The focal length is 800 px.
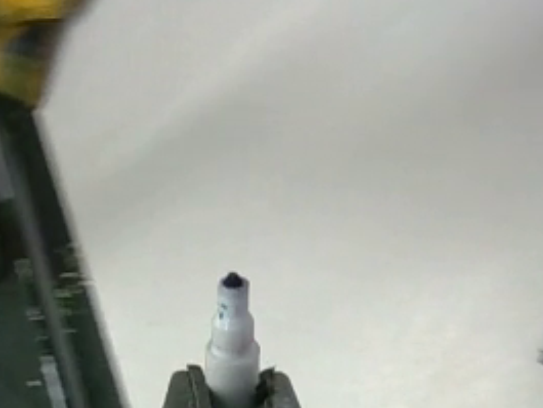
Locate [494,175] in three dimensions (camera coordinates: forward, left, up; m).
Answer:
(0.347, -0.095, 0.012)

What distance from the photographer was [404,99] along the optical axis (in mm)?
382

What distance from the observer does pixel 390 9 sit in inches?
15.83

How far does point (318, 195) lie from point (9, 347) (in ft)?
0.697

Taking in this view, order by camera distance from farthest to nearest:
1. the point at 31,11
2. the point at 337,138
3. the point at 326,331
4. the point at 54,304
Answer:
the point at 31,11 > the point at 54,304 > the point at 337,138 > the point at 326,331

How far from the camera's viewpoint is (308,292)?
376 millimetres

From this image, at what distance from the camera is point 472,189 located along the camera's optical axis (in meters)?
0.350

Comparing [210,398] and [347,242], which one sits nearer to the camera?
[210,398]

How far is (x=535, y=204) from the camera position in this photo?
0.333 m

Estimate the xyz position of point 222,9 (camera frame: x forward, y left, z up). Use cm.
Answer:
(46.2, 2.8, 10.8)

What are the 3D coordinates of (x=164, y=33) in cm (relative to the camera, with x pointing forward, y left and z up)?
(48.1, 6.3, 9.9)

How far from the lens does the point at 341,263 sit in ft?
1.220

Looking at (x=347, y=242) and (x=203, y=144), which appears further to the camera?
(x=203, y=144)

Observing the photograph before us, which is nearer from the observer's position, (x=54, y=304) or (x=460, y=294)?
(x=460, y=294)

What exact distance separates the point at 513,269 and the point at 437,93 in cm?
9.2

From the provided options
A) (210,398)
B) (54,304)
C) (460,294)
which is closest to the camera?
(210,398)

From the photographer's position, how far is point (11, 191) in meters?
0.508

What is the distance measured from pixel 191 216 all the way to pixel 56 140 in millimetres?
129

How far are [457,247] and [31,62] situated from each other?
315mm

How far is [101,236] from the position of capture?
1.506ft

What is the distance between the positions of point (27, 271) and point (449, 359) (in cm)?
26.6

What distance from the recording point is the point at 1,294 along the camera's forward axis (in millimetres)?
481

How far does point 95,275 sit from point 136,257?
3.1 centimetres
